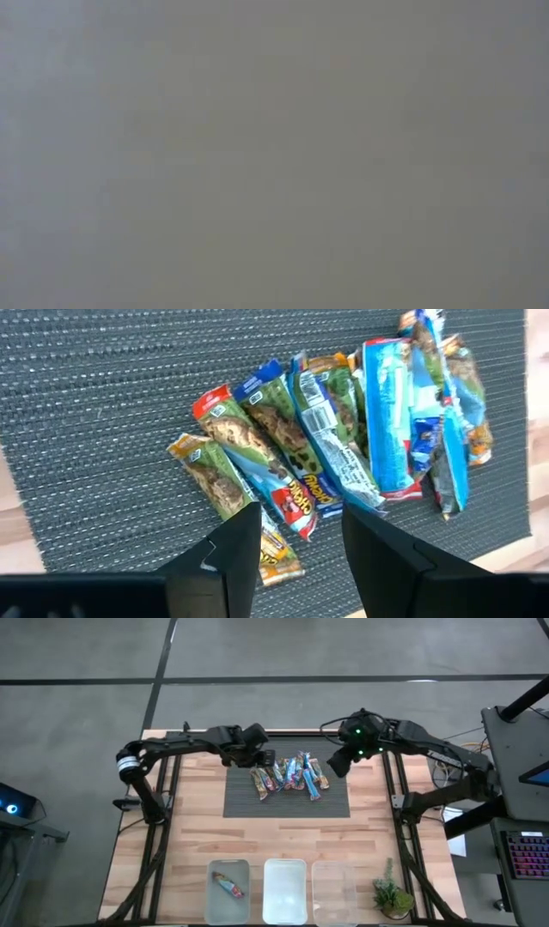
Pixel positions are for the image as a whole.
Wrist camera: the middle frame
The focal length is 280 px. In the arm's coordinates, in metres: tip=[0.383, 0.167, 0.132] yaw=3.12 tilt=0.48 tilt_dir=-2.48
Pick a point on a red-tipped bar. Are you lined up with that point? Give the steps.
Red-tipped bar: pixel (257, 460)
Going straight down, the gripper lands at: (241, 486)
Error right in the image ≈ 0.011 m
Error up in the image ≈ 0.018 m
Image right, in the arm's axes = (cos(yaw), sin(yaw)) = (cos(3.12), sin(3.12)) = (-1.000, 0.022)
Image up, in the arm's axes = (-sin(yaw), cos(yaw)) = (-0.022, -1.000)
Move = error right · image right + error up · image up = 0.011 · (-1.000, 0.022) + 0.018 · (-0.022, -1.000) = (-0.011, -0.018) m
Goal = tip + move = (0.383, 0.167) + (-0.011, -0.018) = (0.372, 0.149) m
Length of the move = √((-0.011)² + (-0.018)²) = 0.021 m
Lined up (within 0.02 m)? 0.021 ≥ 0.02, so no
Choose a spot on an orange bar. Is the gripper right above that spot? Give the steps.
Orange bar: pixel (216, 482)
Going straight down, the gripper lands at: (241, 486)
Error right in the image ≈ -0.018 m
Error up in the image ≈ 0.005 m
Image right, in the arm's axes = (cos(yaw), sin(yaw)) = (cos(3.12), sin(3.12)) = (-1.000, 0.022)
Image up, in the arm's axes = (-sin(yaw), cos(yaw)) = (-0.022, -1.000)
Move = error right · image right + error up · image up = -0.018 · (-1.000, 0.022) + 0.005 · (-0.022, -1.000) = (0.018, -0.005) m
Goal = tip + move = (0.383, 0.167) + (0.018, -0.005) = (0.401, 0.162) m
Length of the move = √(0.018² + (-0.005)²) = 0.019 m
Lined up (within 0.02 m)? 0.019 < 0.02, so yes
